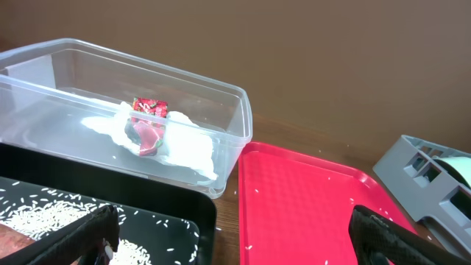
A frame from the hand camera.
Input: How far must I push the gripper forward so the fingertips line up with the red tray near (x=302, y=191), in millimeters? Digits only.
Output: 249
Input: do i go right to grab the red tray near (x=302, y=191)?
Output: Yes.
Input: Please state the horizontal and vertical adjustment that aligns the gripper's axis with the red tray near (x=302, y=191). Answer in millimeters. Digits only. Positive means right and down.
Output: (112, 193)
